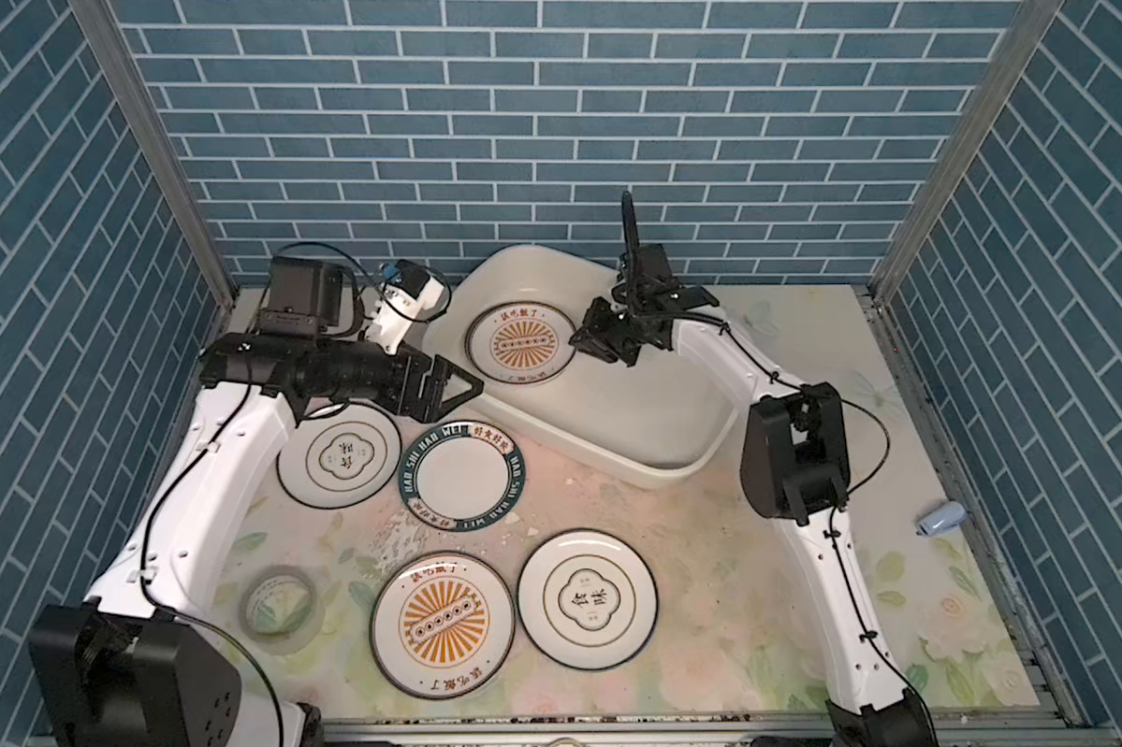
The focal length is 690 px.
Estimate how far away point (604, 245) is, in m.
1.192
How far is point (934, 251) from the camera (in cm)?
113.4
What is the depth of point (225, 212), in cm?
113.8
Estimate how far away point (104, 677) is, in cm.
44.7
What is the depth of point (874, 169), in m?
1.087
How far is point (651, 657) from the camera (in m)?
0.831
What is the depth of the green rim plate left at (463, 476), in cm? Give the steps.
Real size ≈ 17.8 cm
Edges: (421, 434), (505, 517)
Size in pixels = √((505 - 421)² + (517 - 434)²) = 118 px
Depth = focal length × real size / size in pixels = 690 × 17.8 / 118 = 104.1 cm
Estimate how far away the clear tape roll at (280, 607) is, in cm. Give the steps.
Real size ≈ 10.6 cm
Edges: (249, 577), (310, 637)
Size in pixels = √((310 - 249)² + (637 - 577)²) = 86 px
Depth = focal length × real size / size in pixels = 690 × 10.6 / 86 = 85.0 cm
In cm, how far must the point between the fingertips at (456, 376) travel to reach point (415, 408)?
9.5
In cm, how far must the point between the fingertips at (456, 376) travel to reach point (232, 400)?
28.7
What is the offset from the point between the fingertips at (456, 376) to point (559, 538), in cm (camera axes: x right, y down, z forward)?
12.1, 22.2, 14.7
